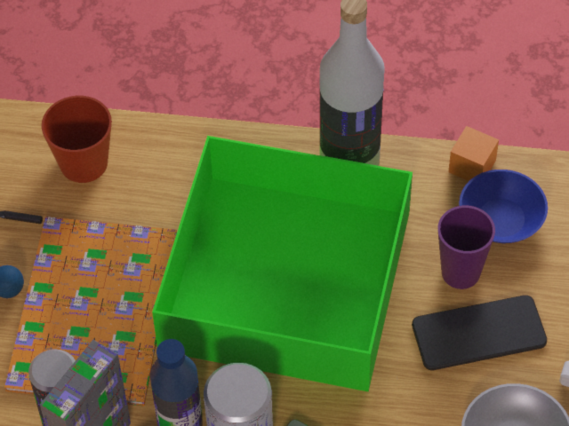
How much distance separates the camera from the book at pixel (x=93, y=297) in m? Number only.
2.15
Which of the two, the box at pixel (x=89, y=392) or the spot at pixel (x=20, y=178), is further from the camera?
spot at pixel (x=20, y=178)
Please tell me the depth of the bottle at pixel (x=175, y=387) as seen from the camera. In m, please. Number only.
1.95
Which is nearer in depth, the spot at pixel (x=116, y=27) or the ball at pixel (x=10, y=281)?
ball at pixel (x=10, y=281)
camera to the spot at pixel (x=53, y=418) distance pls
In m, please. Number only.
1.90
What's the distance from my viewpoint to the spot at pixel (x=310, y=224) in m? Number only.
2.21
